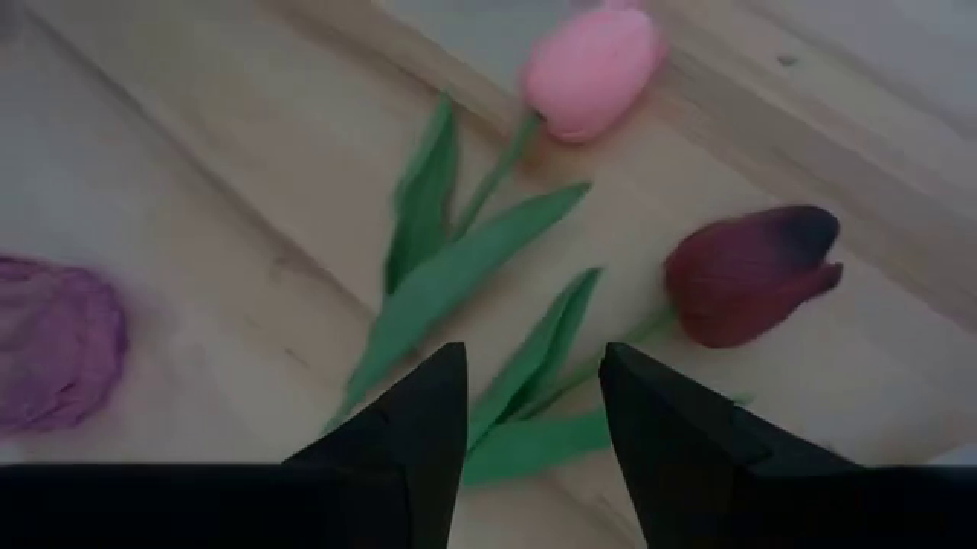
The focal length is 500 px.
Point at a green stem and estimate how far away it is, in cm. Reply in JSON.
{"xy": [530, 122], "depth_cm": 17.0}
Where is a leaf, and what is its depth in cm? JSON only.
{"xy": [535, 365], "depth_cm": 16.0}
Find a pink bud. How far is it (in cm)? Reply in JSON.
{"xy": [591, 66], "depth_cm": 15.4}
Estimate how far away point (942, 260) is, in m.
0.145
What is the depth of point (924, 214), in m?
0.147
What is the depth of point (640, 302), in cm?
16.0
